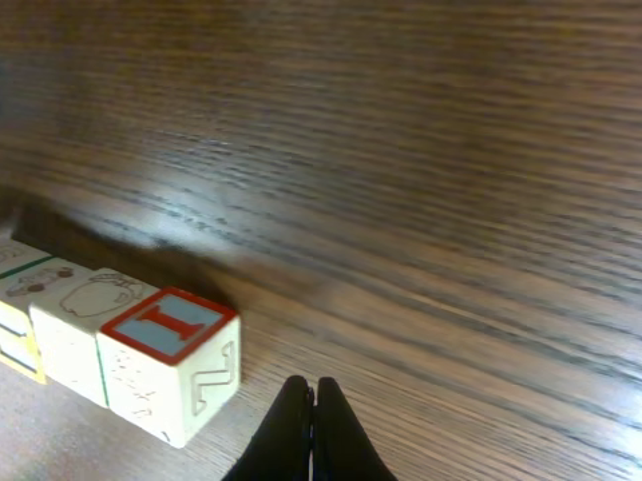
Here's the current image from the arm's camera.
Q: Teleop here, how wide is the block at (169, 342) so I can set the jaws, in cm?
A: Approximately 4.5 cm.
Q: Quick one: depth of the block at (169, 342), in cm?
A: Approximately 12.1 cm.
